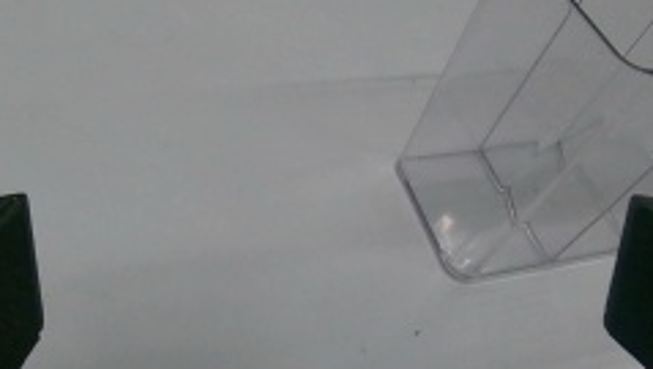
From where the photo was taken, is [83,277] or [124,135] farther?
[124,135]

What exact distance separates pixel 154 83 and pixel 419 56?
129 millimetres

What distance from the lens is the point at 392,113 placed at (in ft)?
0.875

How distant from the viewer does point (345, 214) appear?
0.226m

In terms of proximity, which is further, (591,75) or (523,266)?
(523,266)

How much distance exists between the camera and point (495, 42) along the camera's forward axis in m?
0.184

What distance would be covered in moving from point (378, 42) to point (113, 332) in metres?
0.189

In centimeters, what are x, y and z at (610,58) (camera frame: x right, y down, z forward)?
(6.7, -3.0, 14.8)

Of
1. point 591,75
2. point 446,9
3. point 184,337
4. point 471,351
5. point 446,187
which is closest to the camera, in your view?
point 591,75

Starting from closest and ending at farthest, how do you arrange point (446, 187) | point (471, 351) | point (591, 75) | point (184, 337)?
point (591, 75)
point (184, 337)
point (471, 351)
point (446, 187)

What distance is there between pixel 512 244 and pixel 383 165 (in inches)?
2.49

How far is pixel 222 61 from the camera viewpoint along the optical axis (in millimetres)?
263

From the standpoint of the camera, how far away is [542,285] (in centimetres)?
22.7

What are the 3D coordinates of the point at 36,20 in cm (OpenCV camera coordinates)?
(-12.7, -7.2, 25.3)

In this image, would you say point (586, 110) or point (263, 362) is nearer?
point (586, 110)

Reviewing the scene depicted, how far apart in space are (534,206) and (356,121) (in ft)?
0.311

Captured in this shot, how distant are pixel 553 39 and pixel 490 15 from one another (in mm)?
25

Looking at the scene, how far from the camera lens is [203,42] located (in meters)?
0.269

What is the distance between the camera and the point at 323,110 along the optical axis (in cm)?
25.9

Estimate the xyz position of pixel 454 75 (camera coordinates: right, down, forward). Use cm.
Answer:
(4.2, -3.6, 20.3)

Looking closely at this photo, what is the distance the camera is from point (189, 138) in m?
0.232

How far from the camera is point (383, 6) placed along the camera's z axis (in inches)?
12.46
